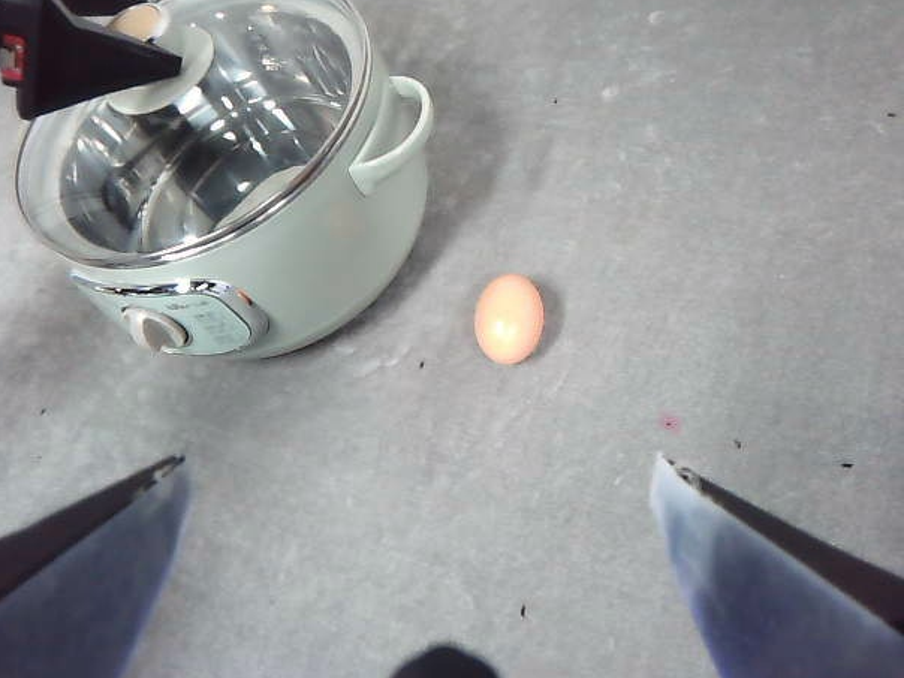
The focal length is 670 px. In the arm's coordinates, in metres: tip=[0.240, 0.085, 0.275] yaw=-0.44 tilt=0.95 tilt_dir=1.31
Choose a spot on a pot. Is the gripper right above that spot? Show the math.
Pot: pixel (291, 241)
Where the gripper would land: (554, 653)
Offset right in the image ≈ -0.117 m
Offset up in the image ≈ 0.197 m
Image right, in the arm's axes = (cos(yaw), sin(yaw)) = (cos(-0.44), sin(-0.44)) = (0.905, -0.426)
Image up, in the arm's axes = (-sin(yaw), cos(yaw)) = (0.426, 0.905)
Move = offset right × image right + offset up × image up = -0.117 × (0.905, -0.426) + 0.197 × (0.426, 0.905) = (-0.022, 0.228) m
Target = tip + move = (0.240, 0.085) + (-0.022, 0.228) = (0.218, 0.313) m
Length of the move = √((-0.022)² + 0.228²) = 0.229 m
Lined up (within 0.02 m)? 0.229 ≥ 0.02, so no
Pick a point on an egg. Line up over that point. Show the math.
Egg: pixel (508, 319)
Where the gripper would land: (554, 653)
Offset right in the image ≈ -0.007 m
Offset up in the image ≈ 0.175 m
Image right, in the arm's axes = (cos(yaw), sin(yaw)) = (cos(-0.44), sin(-0.44)) = (0.905, -0.426)
Image up, in the arm's axes = (-sin(yaw), cos(yaw)) = (0.426, 0.905)
Move = offset right × image right + offset up × image up = -0.007 × (0.905, -0.426) + 0.175 × (0.426, 0.905) = (0.068, 0.161) m
Target = tip + move = (0.240, 0.085) + (0.068, 0.161) = (0.308, 0.246) m
Length of the move = √(0.068² + 0.161²) = 0.175 m
Lined up already (within 0.02 m)? 0.175 ≥ 0.02, so no
